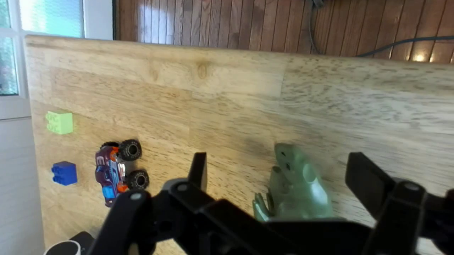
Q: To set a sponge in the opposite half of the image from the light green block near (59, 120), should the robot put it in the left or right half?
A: right
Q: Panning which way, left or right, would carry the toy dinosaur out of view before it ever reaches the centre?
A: left
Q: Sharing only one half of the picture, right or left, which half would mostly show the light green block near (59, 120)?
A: left
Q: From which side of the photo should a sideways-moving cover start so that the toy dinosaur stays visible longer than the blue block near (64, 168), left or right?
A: left
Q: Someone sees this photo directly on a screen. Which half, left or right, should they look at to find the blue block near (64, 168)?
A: left
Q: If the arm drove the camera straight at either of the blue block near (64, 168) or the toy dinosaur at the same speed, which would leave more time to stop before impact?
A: the blue block
